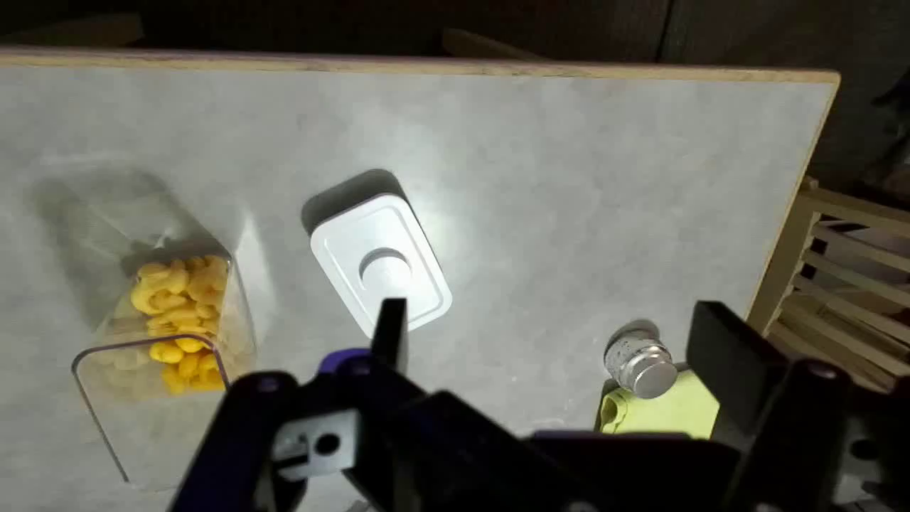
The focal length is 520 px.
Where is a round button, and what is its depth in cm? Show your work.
Position in the image: (384, 269)
Endpoints: (360, 275), (411, 273)
Size in pixels = sqrt((411 - 360)^2 + (275 - 273)^2) = 51 px
Actual size ≈ 5.1 cm
Distance from the camera = focal length * actual size / size in pixels = 520 * 5.1 / 51 = 52.0 cm
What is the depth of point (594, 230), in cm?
61.1
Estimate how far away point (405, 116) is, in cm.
49.5
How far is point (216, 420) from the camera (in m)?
0.096
